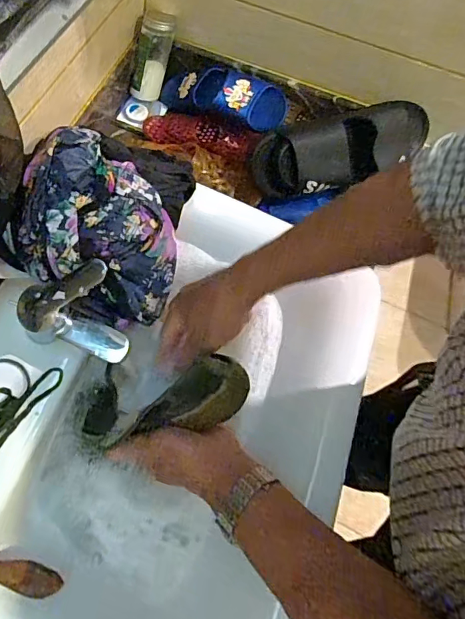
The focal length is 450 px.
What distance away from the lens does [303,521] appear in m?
0.49

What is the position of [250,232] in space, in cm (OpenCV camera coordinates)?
(2.3, -12.3, 67.8)

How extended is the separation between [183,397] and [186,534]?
0.18m

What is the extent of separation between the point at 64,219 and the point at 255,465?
31.2 cm

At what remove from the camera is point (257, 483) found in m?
0.52

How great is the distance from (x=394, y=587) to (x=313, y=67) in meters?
0.66

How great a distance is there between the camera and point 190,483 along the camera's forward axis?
53.2 cm

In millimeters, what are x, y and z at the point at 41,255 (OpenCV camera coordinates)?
(-199, -58, 448)

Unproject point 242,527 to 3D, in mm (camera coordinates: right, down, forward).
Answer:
(-1, 175, 490)

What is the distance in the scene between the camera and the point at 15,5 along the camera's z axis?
0.32m

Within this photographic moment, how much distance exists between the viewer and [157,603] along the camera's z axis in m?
0.58

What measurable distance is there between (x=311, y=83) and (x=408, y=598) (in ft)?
2.17

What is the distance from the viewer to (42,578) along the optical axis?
517 millimetres

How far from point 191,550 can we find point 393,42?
28.26 inches

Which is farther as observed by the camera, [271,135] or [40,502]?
[271,135]

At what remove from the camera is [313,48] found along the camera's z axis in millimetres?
682

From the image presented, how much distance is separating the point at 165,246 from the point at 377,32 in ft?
1.53

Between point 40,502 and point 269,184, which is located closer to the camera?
point 40,502

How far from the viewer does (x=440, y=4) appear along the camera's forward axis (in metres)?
0.58

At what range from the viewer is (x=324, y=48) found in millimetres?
678

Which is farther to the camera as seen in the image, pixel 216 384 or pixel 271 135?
pixel 271 135
